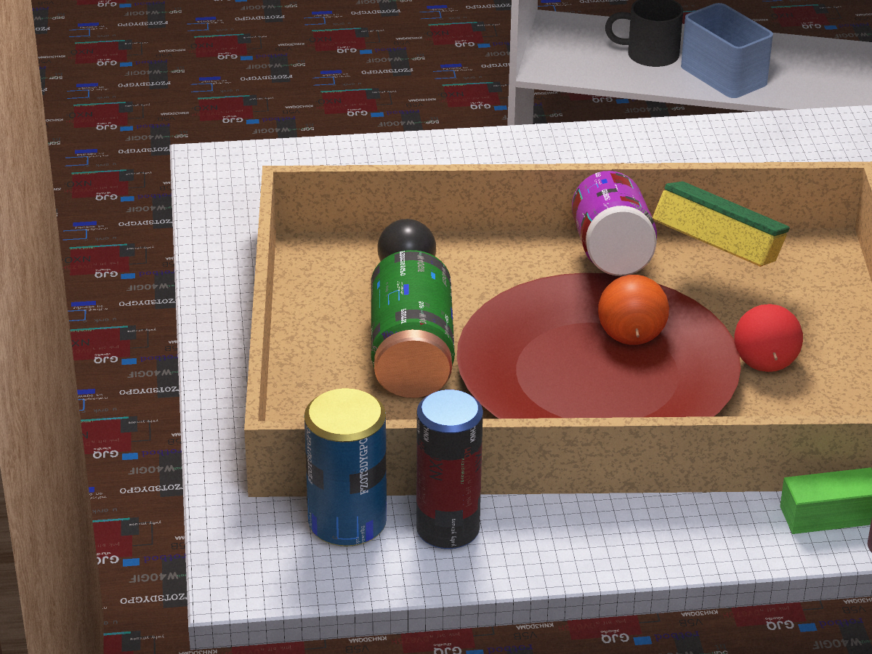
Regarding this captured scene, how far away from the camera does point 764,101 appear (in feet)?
10.476

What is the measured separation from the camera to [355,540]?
5.939 feet

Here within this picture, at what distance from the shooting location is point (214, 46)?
3833mm

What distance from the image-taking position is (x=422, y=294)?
196.9cm

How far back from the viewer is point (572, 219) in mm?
2173

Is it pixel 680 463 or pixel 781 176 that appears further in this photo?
pixel 781 176

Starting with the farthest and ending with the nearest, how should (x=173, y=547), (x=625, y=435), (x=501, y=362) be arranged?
(x=173, y=547) → (x=501, y=362) → (x=625, y=435)

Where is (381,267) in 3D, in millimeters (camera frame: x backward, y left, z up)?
(-2020, 50, 55)

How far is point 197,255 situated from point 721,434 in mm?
588

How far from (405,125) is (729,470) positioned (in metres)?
1.855

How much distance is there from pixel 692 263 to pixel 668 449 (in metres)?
0.340

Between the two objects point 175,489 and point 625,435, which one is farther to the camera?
point 175,489

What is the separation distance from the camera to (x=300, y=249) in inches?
84.66

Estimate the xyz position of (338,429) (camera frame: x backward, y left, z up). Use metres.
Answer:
(-1.749, 0.078, -0.082)

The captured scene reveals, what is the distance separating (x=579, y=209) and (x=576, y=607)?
1.455 feet

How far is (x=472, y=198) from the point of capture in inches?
84.81

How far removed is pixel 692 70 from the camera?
3248 millimetres
